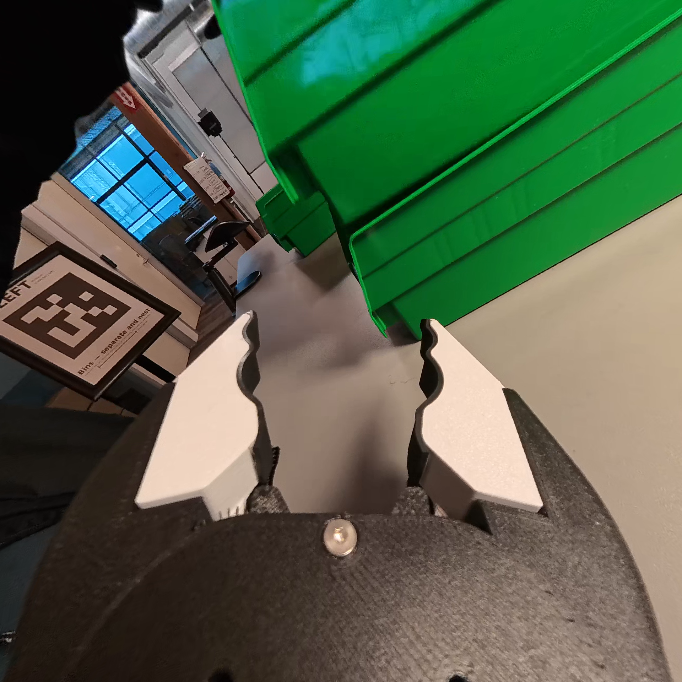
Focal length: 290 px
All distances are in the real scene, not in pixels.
- distance the spot at pixel [297, 102] and the spot at pixel [113, 96]
Use a full sentence.
- Between the spot at pixel [297, 102] and the spot at pixel [113, 96], the distance is 3108 millimetres.
- Along the viewing direction, how far away is the spot at pixel [87, 73]? Use a full sentence.
- The spot at pixel [87, 73] appears at a camera distance of 169 millimetres.
- How much distance separates the camera from the spot at pixel [140, 343]? Use a full sentence.
- Looking through the camera, the spot at pixel [140, 343] is about 636 millimetres away.
- how far is the spot at pixel [96, 378] from the spot at pixel [140, 343] in real life
Use a full sentence.
- The direct distance between the spot at pixel [140, 343] and the spot at pixel [96, 378] works out to 103 millimetres.
- What's the z-distance of the spot at pixel [96, 378] from the camera? Use a full sentence.
- The estimated depth of the spot at pixel [96, 378] from the camera is 581 millimetres.
- Which of the two, the spot at pixel [297, 102] or the spot at pixel [113, 96], is further from the camera? Use a full sentence.
- Seen from the camera, of the spot at pixel [297, 102] and the spot at pixel [113, 96] the further one is the spot at pixel [113, 96].
- Which one is more in the foreground, the spot at pixel [90, 142] or the spot at pixel [30, 233]? Use a full sentence.
- In this photo, of the spot at pixel [90, 142] and the spot at pixel [30, 233], the one closer to the camera is the spot at pixel [30, 233].
- Estimate the distance that separates the spot at pixel [90, 142] and the spot at pixel [30, 233]. Use a full sentence.
- A string stretched from the spot at pixel [90, 142] to the spot at pixel [30, 233] would measure 2853 millimetres.
